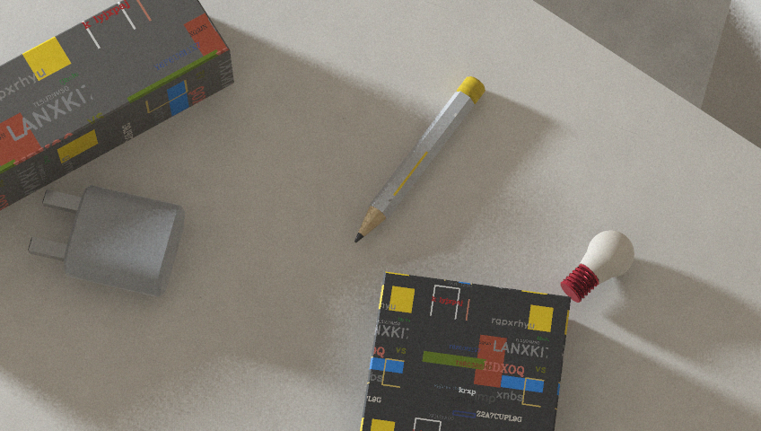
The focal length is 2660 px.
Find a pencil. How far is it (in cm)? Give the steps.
Pixel: (422, 154)
Opposite edges: (355, 242), (478, 80)
Span in the image = sqrt((478 - 355)^2 + (242 - 80)^2) = 203 px
Actual span: about 9.0 cm
Distance from the camera = focal length * actual span / span in the image = 2660 * 9.0 / 203 = 117.9 cm
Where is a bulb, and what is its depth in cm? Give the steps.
Pixel: (599, 264)
Opposite edges: (568, 296), (627, 237)
Span in the image = sqrt((627 - 568)^2 + (296 - 237)^2) = 83 px
Actual span: about 3.5 cm
Distance from the camera = focal length * actual span / span in the image = 2660 * 3.5 / 83 = 112.2 cm
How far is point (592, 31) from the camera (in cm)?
172.2
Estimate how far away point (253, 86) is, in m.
1.160
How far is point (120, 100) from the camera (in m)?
1.117
